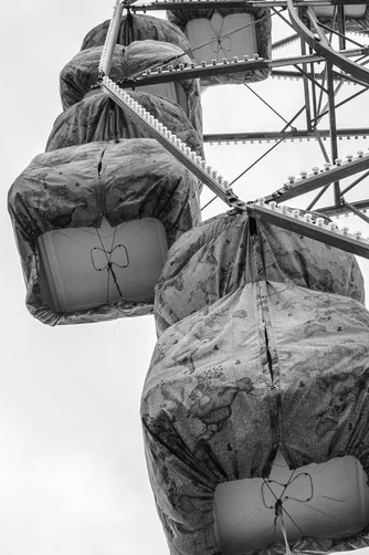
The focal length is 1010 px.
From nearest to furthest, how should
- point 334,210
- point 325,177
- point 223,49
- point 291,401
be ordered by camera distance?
point 291,401
point 325,177
point 334,210
point 223,49

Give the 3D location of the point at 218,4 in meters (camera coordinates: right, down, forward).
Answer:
(0.61, -4.95, 18.31)

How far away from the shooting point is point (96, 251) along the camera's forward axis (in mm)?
10091

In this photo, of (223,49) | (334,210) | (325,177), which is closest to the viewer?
(325,177)

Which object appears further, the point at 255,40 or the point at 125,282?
the point at 255,40

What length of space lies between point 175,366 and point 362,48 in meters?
9.54

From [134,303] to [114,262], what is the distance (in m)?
0.48

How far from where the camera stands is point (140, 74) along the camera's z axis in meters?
13.5

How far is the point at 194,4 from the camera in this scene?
1819 cm

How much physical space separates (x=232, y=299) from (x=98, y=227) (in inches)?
115

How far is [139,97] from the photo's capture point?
12.2 metres

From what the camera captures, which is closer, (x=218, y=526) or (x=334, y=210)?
(x=218, y=526)

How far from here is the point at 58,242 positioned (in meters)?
10.1

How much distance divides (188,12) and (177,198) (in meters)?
12.2

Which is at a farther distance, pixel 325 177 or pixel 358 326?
pixel 325 177

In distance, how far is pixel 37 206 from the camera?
984 centimetres

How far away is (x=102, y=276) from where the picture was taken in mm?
10178

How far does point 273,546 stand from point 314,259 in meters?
2.39

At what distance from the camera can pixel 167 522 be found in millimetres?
6725

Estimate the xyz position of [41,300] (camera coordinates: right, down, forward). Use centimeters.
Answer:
(-143, 23, 1010)

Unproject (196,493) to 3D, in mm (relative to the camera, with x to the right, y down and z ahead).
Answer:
(75, 1391, 6496)

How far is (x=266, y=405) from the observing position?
6.30 meters

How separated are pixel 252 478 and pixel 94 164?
438 cm
